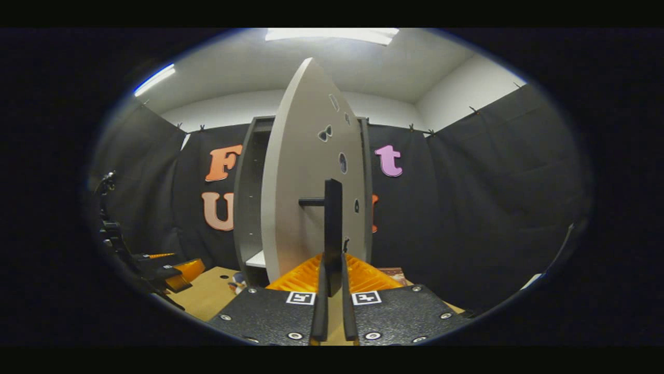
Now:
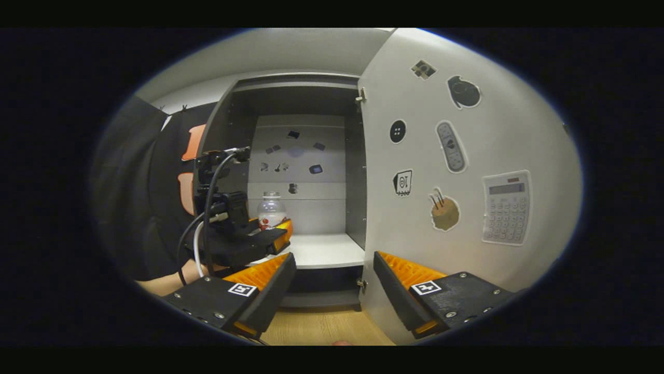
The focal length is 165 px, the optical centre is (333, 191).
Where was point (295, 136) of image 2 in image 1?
hidden
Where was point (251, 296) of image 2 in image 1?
on the gripper
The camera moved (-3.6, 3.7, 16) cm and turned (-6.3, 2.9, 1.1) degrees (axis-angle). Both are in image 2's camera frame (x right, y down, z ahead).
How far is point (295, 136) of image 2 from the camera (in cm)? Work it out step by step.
Match in image 1: hidden, so can't triangulate
Estimated depth ≈ 63.7 cm
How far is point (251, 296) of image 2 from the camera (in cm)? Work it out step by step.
Match in image 1: it moves with the camera, so can't triangulate
Estimated depth ≈ 6.5 cm
